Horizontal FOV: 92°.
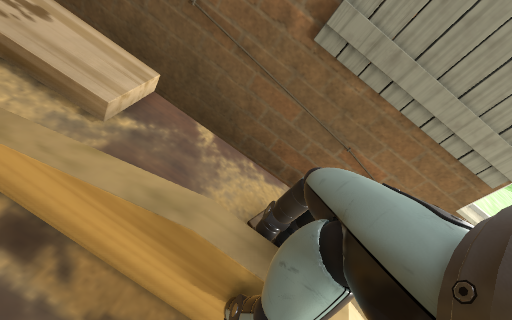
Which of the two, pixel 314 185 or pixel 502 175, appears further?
pixel 502 175

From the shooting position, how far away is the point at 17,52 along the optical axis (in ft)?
0.781

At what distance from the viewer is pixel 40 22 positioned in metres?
0.266

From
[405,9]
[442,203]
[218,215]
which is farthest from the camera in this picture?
[442,203]

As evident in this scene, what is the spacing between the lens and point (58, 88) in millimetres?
252

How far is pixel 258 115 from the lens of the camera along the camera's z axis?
1.049m

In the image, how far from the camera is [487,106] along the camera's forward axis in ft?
2.651

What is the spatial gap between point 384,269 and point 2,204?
0.238 m

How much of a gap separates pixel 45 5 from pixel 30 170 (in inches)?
10.09

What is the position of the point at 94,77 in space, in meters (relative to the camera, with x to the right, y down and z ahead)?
(-0.169, -0.086, 0.259)

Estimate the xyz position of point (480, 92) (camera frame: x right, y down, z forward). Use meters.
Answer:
(0.717, -0.216, 0.792)

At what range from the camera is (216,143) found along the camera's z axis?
34.7 centimetres

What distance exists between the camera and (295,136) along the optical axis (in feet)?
3.478

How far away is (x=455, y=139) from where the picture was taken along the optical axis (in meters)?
0.890

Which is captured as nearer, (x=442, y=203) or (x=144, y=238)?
(x=144, y=238)

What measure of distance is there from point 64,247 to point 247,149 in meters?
0.990

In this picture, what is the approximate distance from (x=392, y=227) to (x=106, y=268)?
0.651 ft

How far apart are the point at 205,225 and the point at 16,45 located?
0.863ft

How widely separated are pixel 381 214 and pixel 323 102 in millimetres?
938

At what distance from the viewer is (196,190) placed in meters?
0.276

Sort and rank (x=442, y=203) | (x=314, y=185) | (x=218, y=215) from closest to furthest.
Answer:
(x=314, y=185), (x=218, y=215), (x=442, y=203)

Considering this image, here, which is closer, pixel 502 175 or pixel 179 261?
pixel 179 261

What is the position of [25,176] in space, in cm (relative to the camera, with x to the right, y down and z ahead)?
(-14.4, 1.0, 15.5)
